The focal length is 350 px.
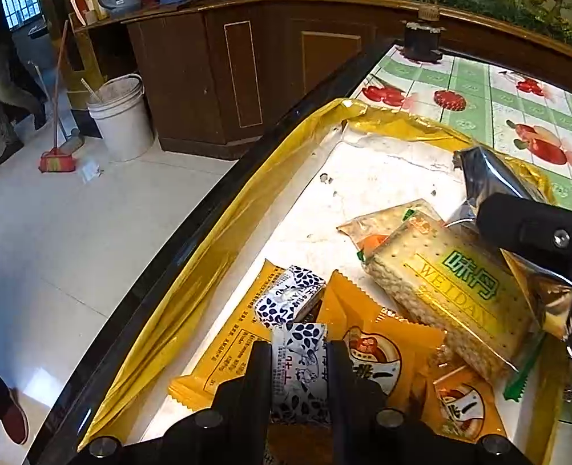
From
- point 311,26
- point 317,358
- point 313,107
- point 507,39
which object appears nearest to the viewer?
point 317,358

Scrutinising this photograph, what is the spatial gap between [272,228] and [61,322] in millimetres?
1223

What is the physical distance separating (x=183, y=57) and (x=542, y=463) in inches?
60.21

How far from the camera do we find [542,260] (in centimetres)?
9.3

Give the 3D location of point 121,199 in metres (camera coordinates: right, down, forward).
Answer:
(-0.763, -0.162, 1.505)

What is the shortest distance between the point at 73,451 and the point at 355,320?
0.550ft

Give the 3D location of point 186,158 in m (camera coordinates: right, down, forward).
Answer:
(-0.487, -0.368, 1.666)

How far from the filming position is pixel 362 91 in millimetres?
373

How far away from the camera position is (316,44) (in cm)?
119.7

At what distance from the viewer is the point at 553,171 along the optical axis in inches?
11.02

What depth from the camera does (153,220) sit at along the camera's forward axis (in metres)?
1.391

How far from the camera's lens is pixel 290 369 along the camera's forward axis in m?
0.112

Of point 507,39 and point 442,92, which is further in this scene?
point 507,39

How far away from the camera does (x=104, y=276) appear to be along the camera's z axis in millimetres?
1209

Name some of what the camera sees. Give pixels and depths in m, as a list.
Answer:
- small blue-and-white patterned candy (299, 371): 0.111 m
- tray (178, 308): 0.160 m

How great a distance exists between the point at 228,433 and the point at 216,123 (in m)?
1.523

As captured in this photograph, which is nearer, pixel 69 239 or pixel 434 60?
pixel 434 60

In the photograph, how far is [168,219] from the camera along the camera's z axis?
54.52 inches
